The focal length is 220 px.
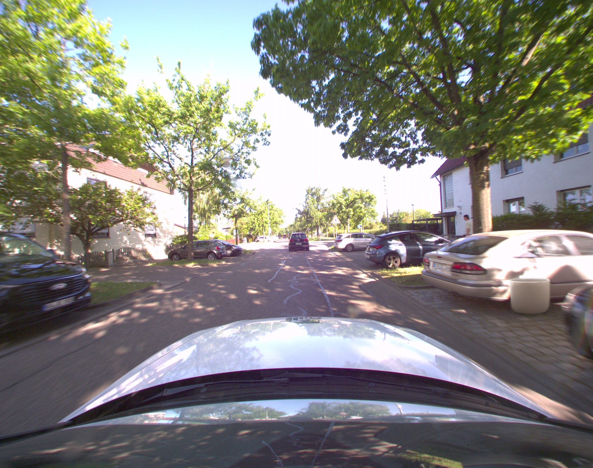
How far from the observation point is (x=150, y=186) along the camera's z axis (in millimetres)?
20694

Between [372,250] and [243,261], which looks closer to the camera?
[372,250]

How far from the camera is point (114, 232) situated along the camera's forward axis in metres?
16.7

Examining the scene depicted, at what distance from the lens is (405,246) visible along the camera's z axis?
883 centimetres

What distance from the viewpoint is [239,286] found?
6.94 metres

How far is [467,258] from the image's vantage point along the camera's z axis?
4.05 meters

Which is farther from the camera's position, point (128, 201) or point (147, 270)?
point (128, 201)

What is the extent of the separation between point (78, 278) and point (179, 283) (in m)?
3.67

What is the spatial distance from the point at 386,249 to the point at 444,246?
3737 mm

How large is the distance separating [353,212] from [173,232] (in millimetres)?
19275

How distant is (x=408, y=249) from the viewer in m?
8.83

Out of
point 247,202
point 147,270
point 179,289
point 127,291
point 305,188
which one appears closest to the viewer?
point 127,291

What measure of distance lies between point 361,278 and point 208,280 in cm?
562

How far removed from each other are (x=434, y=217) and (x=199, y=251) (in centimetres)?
2217

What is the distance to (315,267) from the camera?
991 cm

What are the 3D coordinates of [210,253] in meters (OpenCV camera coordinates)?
(-6.29, 1.39, 15.41)

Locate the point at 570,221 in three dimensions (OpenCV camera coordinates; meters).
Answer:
(10.32, -0.44, 8.47)

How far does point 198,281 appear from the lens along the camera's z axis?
27.3 ft

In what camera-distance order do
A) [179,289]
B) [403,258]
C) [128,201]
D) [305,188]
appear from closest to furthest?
1. [179,289]
2. [403,258]
3. [128,201]
4. [305,188]

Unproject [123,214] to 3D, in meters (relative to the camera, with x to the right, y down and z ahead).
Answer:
(-11.53, -1.17, 14.42)

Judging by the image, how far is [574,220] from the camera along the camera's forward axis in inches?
329

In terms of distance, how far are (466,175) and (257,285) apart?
2007 centimetres

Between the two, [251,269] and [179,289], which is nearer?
[179,289]
